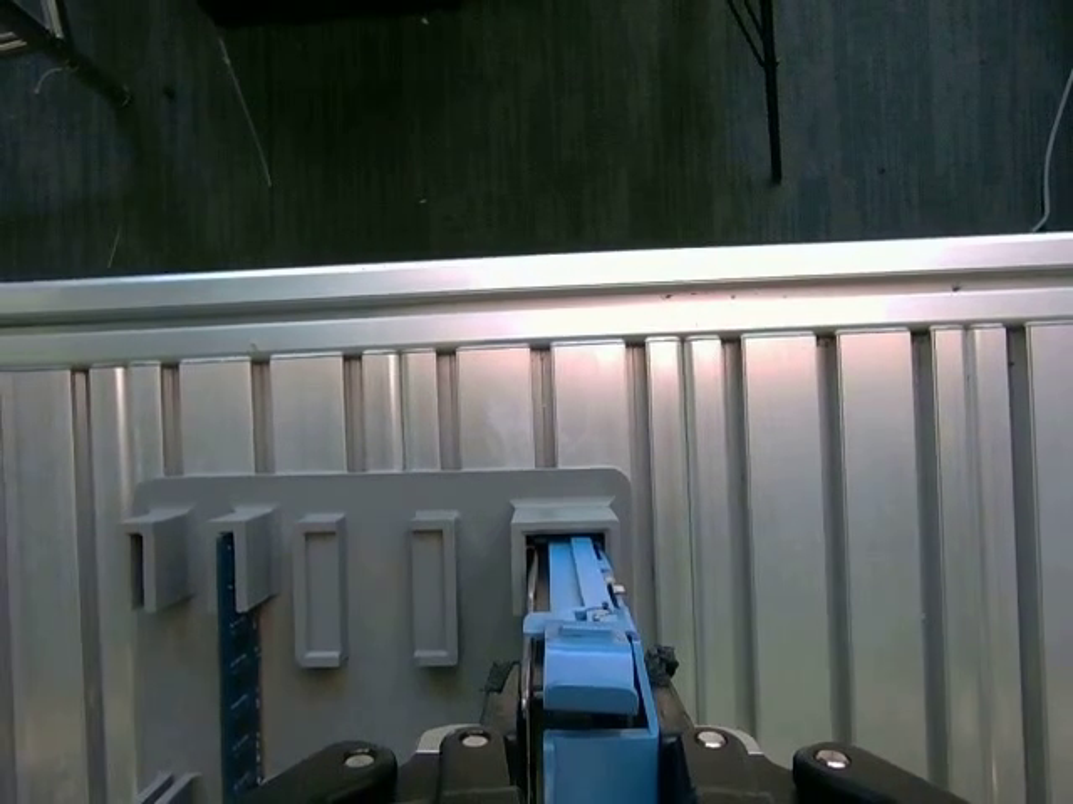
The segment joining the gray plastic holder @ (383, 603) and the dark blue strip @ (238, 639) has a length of 5.6 centimetres.
